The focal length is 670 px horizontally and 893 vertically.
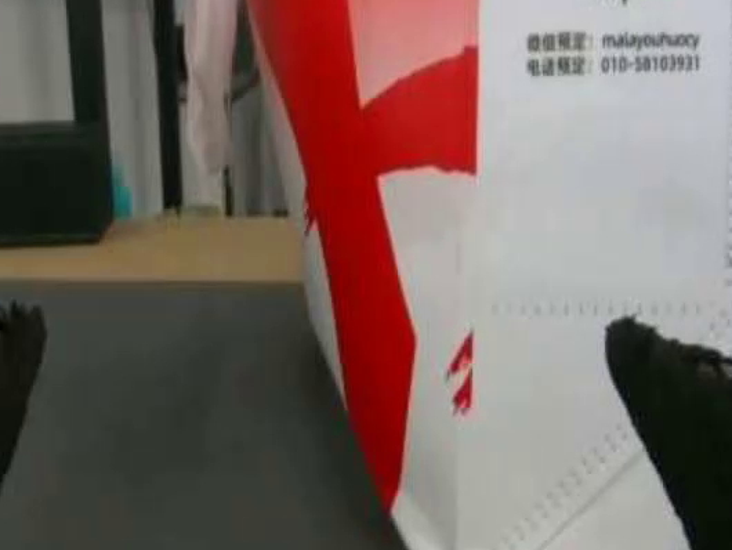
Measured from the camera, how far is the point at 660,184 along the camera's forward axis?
0.248 metres

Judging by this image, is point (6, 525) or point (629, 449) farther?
point (6, 525)

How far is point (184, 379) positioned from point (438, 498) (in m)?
0.234

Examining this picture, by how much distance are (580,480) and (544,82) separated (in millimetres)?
110

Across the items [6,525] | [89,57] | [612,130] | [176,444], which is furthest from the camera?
[89,57]

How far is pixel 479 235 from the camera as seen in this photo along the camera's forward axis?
24.4 cm

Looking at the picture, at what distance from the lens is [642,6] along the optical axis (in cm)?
24.1

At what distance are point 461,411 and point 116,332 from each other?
34.5cm

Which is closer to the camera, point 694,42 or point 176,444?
point 694,42

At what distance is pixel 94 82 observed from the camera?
0.931 meters

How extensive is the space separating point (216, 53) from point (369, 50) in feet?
0.247

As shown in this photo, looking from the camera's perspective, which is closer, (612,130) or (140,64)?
(612,130)

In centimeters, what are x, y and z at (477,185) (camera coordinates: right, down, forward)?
(3.7, -2.3, 24.1)

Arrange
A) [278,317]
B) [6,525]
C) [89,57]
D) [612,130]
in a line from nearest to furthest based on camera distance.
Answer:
[612,130]
[6,525]
[278,317]
[89,57]

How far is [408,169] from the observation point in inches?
9.89

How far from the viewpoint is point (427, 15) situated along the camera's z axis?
0.242 metres

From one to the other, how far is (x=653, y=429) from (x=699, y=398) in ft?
0.041

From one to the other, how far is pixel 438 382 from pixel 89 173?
1.867 ft

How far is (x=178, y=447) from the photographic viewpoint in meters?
0.372

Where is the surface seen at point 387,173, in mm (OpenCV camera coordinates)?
(7, -28, 256)

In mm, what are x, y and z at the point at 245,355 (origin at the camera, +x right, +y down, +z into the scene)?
(-89, 44, 481)

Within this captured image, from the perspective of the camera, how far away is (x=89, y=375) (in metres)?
0.444

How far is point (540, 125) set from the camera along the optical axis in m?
0.240
